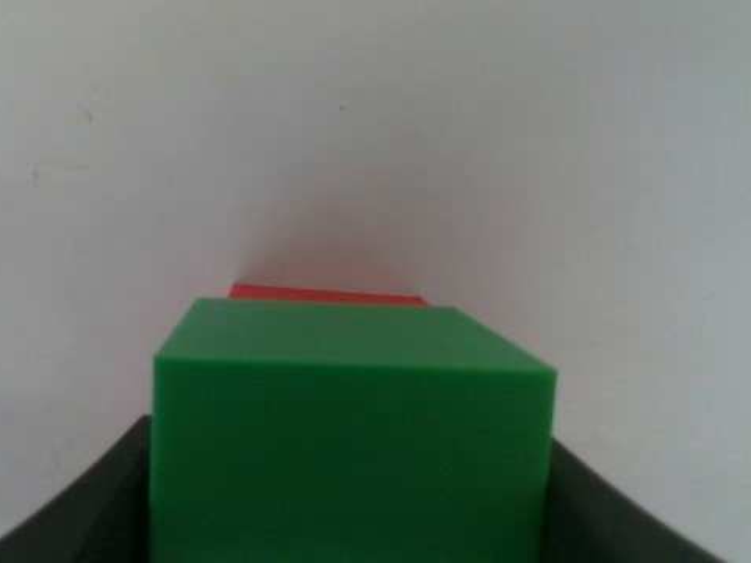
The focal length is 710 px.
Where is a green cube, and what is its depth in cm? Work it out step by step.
Position in the image: (354, 454)
Edge pixels: (152, 429), (551, 429)
Size in the image = 551 - 152 = 399 px
Physical size: about 5.3 cm
Depth = focal length * physical size / size in the image = 710 * 5.3 / 399 = 9.4 cm
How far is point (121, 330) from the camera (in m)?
0.190
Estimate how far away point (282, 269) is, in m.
0.188
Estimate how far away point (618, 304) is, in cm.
18.9
